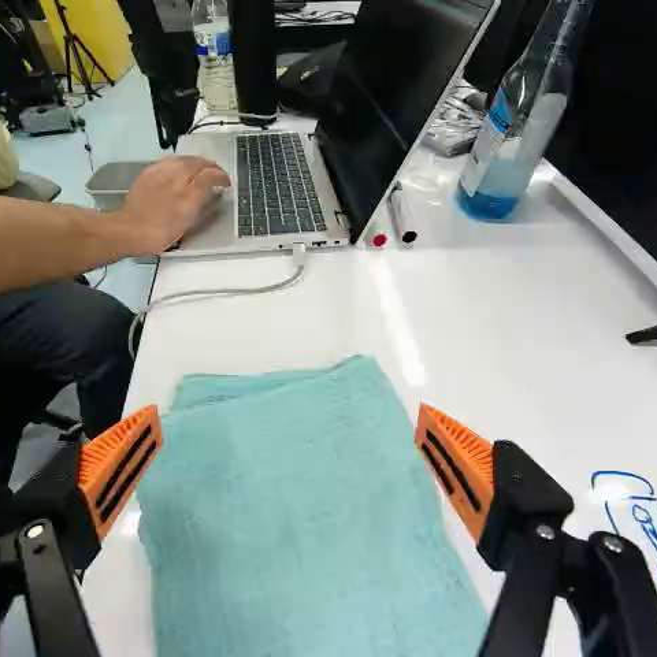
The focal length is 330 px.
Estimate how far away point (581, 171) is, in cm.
36.1
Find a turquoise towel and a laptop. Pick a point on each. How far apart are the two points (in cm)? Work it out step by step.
Turquoise towel: pixel (293, 537), depth ≈ 19.0 cm
Laptop: pixel (312, 190), depth ≈ 43.3 cm
Difference across the image ≈ 31.6 cm
Depth difference = 43.3 − 19.0 = 24.3 cm
Straight-line distance = √(difference across the image² + depth difference²) = √(31.6² + 24.3²) = 39.9 cm
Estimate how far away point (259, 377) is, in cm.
26.8
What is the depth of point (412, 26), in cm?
30.5
